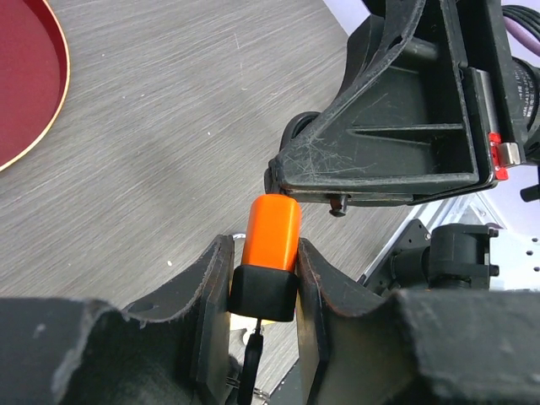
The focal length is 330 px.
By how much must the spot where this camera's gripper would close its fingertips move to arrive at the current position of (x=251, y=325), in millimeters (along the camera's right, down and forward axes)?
(-18, 120, 229)

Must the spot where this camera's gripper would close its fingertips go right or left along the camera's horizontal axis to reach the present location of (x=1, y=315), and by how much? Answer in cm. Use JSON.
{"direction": "left", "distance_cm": 2.4}

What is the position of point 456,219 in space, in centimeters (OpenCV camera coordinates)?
(35.0, 2.9, 62.1)

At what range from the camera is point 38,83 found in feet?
1.132

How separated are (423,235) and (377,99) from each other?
0.480m

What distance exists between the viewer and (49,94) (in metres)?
0.347

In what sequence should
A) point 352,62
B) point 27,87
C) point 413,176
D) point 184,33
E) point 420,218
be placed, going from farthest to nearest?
1. point 420,218
2. point 184,33
3. point 27,87
4. point 352,62
5. point 413,176

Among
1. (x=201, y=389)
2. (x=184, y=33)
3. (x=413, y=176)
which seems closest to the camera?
(x=201, y=389)

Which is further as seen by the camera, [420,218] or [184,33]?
[420,218]

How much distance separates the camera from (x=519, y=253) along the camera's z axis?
0.369 m

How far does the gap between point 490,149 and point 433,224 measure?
505mm

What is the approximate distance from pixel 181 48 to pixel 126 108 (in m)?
0.124

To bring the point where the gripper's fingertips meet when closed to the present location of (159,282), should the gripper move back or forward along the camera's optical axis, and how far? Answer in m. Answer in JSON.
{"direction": "forward", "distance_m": 0.206}

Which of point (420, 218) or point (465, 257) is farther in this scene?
point (420, 218)

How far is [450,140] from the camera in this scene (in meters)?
0.136

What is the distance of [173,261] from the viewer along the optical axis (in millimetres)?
367

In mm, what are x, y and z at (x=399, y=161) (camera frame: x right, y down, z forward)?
(52, -17, 132)

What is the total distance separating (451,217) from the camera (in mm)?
617

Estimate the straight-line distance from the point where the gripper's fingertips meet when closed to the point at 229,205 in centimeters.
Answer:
27.3

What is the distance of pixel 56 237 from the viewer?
32.1cm

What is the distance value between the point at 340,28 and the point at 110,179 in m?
0.504

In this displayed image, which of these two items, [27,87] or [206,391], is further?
[27,87]

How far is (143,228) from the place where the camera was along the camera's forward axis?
0.361 meters

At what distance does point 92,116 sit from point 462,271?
1.506 feet

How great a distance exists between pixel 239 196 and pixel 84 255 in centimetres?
18.6

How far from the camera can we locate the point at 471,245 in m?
0.392

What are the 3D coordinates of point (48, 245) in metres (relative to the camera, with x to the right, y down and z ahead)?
(-0.215, 0.040, 0.316)
